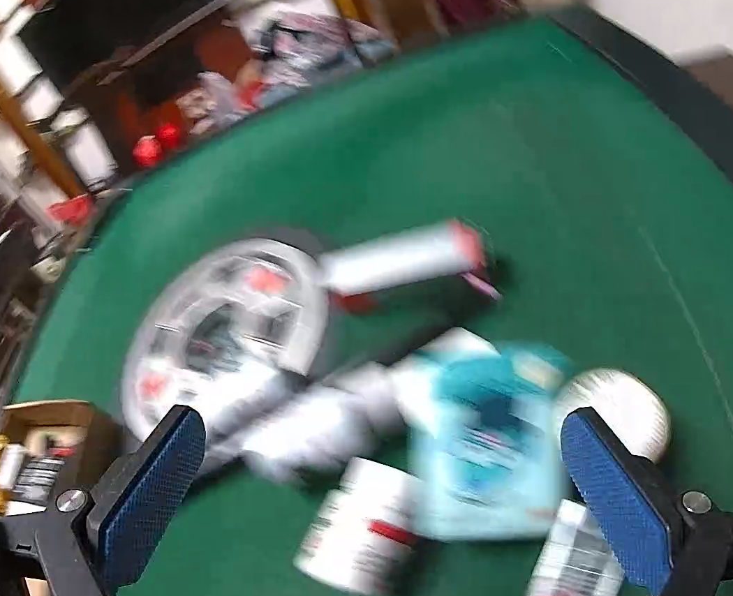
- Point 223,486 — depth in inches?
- 8.6 inches
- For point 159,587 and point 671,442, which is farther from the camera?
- point 159,587
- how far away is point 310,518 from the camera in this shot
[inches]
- 7.5 inches
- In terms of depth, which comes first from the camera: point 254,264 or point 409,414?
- point 409,414
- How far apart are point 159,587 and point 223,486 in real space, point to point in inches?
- 3.2 inches
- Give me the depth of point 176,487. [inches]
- 3.4 inches
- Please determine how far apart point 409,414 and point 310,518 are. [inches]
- 3.0 inches
